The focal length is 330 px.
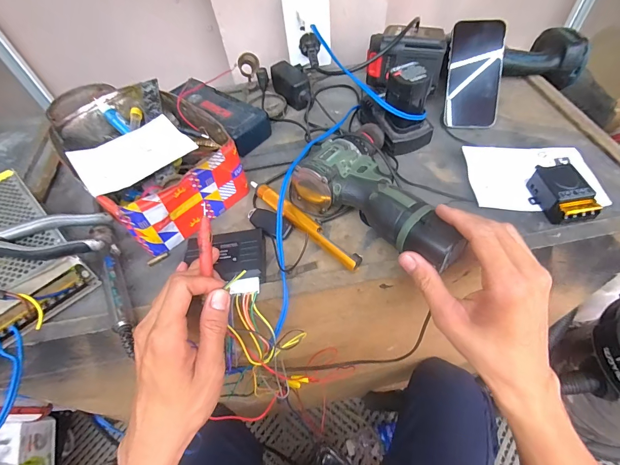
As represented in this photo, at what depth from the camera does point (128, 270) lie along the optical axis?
0.382 m

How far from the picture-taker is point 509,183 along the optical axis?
1.318 ft

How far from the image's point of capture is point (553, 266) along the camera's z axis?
39.7 cm

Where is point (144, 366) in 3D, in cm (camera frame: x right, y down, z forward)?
(-13.3, 10.8, 26.7)

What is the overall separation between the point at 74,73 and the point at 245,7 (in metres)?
0.397

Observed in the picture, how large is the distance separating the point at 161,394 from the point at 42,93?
703 millimetres

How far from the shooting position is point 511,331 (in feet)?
0.836

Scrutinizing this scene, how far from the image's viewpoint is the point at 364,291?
1.194 feet

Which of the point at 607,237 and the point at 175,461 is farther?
the point at 607,237

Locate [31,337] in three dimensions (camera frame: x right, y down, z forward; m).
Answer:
(-0.275, 0.104, 0.327)

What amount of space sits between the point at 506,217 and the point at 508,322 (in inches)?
6.56

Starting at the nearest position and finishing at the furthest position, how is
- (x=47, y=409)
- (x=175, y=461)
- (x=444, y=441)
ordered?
(x=175, y=461) → (x=444, y=441) → (x=47, y=409)

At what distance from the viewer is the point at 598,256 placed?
399 millimetres

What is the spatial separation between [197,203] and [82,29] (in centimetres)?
54.5

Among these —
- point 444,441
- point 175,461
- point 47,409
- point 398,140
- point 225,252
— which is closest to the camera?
point 175,461

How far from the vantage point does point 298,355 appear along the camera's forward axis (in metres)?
0.486

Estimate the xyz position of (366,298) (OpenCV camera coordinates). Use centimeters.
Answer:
(6.5, 7.5, 37.9)

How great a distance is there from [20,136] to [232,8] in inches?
19.69

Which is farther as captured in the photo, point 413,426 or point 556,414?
point 413,426

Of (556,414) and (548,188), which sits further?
(548,188)

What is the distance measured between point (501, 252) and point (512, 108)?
1.159 feet

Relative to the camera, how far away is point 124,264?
382 mm

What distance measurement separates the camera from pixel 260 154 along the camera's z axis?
48.4 cm
